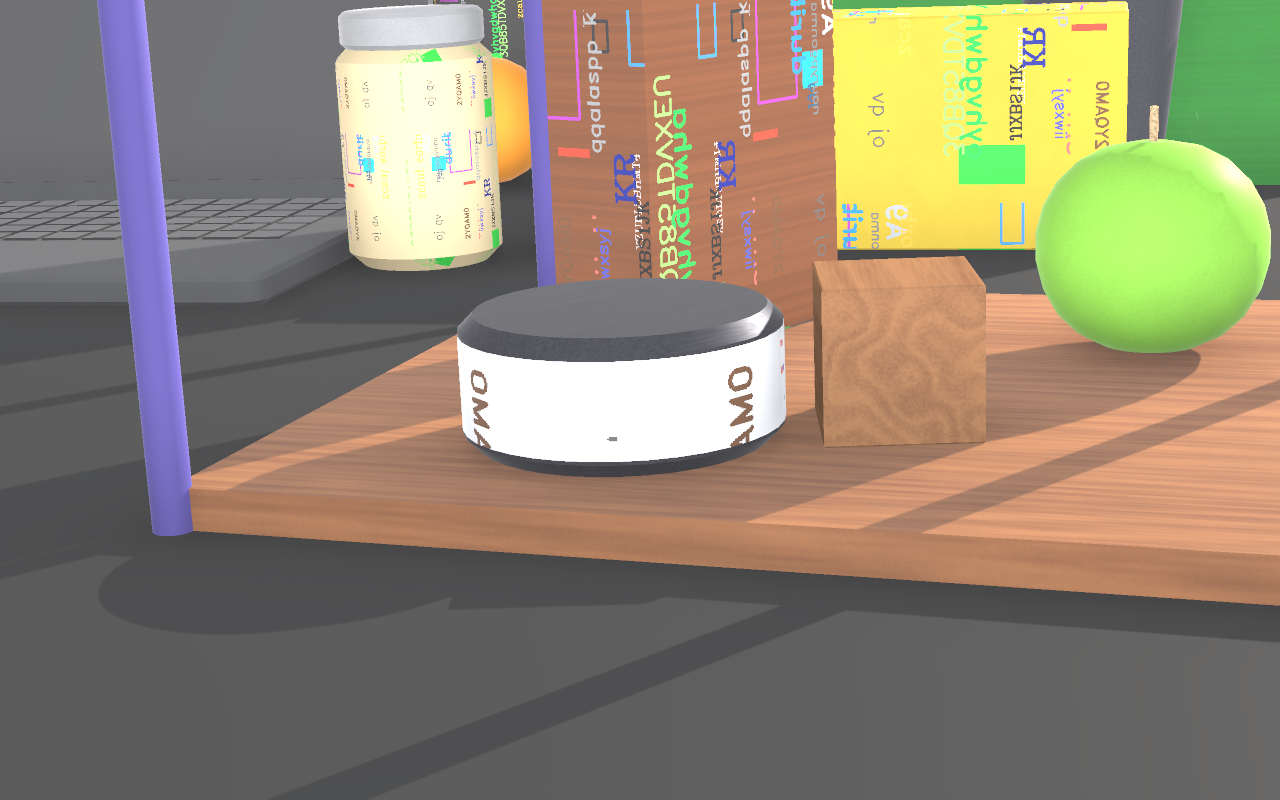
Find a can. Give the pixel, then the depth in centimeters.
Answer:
[622, 376], 48.7 centimeters

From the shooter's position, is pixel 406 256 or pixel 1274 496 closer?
pixel 1274 496

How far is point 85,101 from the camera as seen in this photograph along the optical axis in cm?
101.7

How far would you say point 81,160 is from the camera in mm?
1017

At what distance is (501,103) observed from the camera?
105.7cm

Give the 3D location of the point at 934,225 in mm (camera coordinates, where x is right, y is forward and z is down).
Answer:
(123, 843, -73)

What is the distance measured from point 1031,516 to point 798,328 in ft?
0.69

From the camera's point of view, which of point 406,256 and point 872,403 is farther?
point 406,256

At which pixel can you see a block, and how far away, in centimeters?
(899,352), 50.8 centimeters

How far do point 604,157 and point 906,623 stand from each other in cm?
22.5

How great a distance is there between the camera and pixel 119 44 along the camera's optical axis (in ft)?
1.55

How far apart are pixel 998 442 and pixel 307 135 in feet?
1.84

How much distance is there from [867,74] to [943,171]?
0.167 feet

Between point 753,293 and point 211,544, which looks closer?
point 211,544

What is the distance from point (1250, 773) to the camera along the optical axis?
34.5cm

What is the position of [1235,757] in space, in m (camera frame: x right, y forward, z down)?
(0.104, 0.352, 0.062)

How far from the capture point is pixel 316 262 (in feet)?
2.76

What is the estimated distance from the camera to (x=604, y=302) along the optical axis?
0.53m

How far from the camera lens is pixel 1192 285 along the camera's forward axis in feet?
1.87
